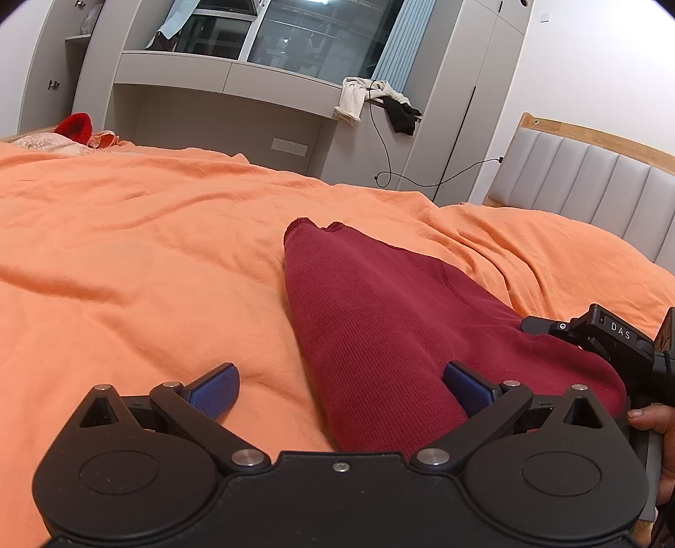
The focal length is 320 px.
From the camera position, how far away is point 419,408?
11.1 centimetres

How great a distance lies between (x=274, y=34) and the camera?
1774mm

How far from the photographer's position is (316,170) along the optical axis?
6.127ft

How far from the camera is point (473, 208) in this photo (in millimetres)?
683

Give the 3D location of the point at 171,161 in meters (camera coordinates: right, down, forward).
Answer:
(-0.280, -0.208, 0.413)

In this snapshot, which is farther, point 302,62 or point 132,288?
point 302,62

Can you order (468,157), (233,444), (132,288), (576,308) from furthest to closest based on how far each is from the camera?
(468,157) > (576,308) > (132,288) > (233,444)

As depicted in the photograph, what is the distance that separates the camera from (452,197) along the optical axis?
6.410ft

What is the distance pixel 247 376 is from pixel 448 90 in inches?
80.86

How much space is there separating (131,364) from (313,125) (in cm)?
224.2

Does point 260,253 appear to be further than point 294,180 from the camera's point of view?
No

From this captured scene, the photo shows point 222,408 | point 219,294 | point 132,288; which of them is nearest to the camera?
point 222,408

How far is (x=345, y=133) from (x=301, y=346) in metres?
1.717

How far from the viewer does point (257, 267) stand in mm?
257

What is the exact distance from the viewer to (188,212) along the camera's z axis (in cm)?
30.2

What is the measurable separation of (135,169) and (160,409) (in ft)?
1.418

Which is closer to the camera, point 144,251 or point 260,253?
point 144,251

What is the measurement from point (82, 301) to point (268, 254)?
17.0 cm

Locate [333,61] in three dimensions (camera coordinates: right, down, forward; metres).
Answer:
(-0.109, -1.857, 2.039)

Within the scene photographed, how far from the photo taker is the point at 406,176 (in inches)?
72.08

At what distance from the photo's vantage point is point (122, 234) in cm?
22.3

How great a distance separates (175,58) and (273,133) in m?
0.928

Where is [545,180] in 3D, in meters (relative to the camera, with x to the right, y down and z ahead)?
(0.890, -0.501, 1.146)
